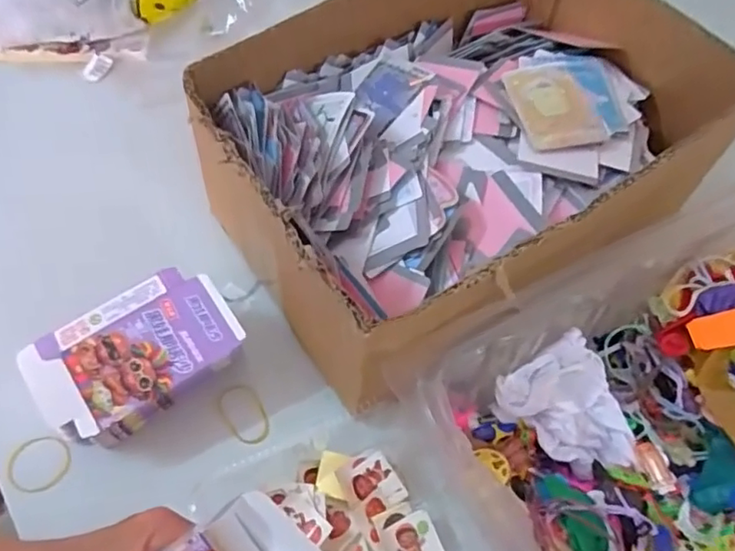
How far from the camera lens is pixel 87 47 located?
0.67 m

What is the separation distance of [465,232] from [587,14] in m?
0.27

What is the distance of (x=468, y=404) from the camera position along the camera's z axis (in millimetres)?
437

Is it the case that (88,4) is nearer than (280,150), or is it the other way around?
(280,150)

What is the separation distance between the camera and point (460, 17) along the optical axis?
1.968 feet

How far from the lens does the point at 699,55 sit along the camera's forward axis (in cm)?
52.8

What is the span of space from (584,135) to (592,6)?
158mm

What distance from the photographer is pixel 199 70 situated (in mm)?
447

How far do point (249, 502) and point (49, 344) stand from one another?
0.825 ft

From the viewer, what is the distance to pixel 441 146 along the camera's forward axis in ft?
1.65

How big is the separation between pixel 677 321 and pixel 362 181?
0.26 meters

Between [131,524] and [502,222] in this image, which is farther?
[502,222]

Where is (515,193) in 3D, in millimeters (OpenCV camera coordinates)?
(118, -66, 490)

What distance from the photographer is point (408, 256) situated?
44.8cm

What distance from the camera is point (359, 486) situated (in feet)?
1.41

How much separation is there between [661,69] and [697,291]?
224 mm

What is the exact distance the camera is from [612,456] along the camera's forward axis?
0.44m

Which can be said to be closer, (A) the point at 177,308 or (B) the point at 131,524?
(B) the point at 131,524

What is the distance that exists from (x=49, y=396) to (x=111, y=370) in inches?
1.79

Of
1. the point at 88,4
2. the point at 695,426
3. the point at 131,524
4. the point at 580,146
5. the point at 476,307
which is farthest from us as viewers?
the point at 88,4

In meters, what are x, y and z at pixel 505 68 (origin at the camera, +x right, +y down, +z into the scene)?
(0.123, -0.185, 0.544)

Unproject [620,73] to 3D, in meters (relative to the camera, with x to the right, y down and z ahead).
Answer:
(0.227, -0.183, 0.559)

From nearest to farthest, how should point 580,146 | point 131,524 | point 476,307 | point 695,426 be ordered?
point 131,524, point 476,307, point 695,426, point 580,146
